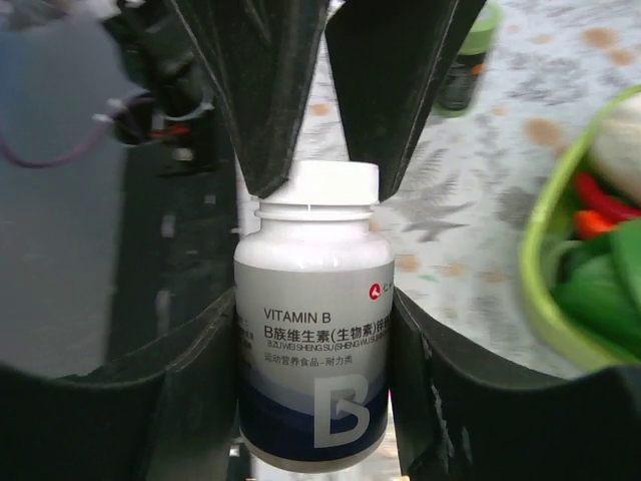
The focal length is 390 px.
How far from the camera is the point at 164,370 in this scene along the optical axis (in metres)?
0.073

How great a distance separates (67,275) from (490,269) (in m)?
0.413

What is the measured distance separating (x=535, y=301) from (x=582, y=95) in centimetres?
31.6

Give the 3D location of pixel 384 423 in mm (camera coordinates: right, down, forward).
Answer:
(20, 55, 121)

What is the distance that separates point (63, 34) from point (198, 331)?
69.9cm

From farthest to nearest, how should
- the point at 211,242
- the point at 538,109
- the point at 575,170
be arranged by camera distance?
1. the point at 538,109
2. the point at 211,242
3. the point at 575,170

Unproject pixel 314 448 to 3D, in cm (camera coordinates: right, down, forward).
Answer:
(-0.2, 5.7, 11.0)

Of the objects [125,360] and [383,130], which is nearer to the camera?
[125,360]

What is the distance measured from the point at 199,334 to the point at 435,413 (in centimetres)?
5.8

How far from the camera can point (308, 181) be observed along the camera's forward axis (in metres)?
0.105

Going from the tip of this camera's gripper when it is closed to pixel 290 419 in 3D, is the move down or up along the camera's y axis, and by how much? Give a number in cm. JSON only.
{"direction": "down", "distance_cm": 2.9}

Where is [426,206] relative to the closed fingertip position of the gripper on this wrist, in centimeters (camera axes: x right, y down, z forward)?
(10.7, -5.7, 24.5)

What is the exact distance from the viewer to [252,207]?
1.350 feet

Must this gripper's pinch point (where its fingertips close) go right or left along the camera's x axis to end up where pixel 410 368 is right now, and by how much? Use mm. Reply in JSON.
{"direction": "right", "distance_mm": 26}

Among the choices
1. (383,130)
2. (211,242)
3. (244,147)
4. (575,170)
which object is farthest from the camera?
(211,242)

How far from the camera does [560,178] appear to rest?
304 mm

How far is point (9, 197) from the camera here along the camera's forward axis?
449 mm

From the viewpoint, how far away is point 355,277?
106 mm

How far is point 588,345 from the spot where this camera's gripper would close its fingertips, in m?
0.197

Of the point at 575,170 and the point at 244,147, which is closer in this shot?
the point at 244,147

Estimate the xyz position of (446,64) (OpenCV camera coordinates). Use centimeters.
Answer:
(3.8, -5.5, 11.9)

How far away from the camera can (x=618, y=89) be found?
44.5cm

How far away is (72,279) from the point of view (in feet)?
1.287

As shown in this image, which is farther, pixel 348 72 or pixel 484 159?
pixel 484 159

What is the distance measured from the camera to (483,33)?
359 mm

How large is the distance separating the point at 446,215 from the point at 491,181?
0.064 metres

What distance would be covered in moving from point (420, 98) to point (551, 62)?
18.48 inches
